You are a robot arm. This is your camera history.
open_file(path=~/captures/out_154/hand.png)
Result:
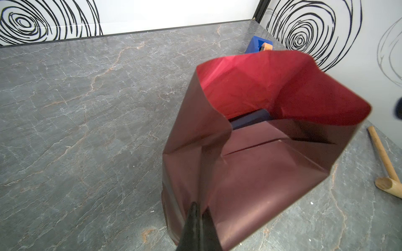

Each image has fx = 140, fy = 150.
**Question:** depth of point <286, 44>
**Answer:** Somewhere near 23.2 inches.

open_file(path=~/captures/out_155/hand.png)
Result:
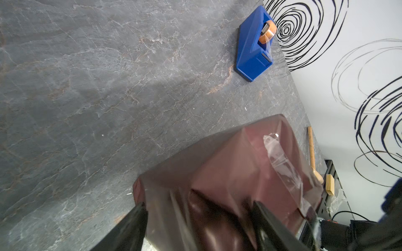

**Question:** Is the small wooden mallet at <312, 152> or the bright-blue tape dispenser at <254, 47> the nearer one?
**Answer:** The bright-blue tape dispenser is nearer the lens.

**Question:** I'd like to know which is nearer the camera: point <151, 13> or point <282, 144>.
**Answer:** Point <282, 144> is the nearer one.

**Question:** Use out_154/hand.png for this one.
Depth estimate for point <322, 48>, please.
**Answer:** Maybe 19.6 inches.

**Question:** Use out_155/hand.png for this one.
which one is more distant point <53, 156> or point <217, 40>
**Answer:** Probably point <217, 40>.

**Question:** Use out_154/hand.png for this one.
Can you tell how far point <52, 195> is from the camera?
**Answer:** Looks like 7.6 inches.

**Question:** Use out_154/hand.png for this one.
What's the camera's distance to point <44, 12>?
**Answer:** Its depth is about 12.5 inches.

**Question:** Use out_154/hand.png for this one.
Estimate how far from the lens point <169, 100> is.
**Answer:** Depth: 12.2 inches.

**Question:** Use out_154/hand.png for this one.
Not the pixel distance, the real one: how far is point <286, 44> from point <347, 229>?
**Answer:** Best guess: 24.0 inches.

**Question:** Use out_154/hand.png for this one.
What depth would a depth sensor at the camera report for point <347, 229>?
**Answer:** Roughly 9.8 inches.

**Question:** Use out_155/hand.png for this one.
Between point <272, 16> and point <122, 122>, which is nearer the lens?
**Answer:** That's point <122, 122>.

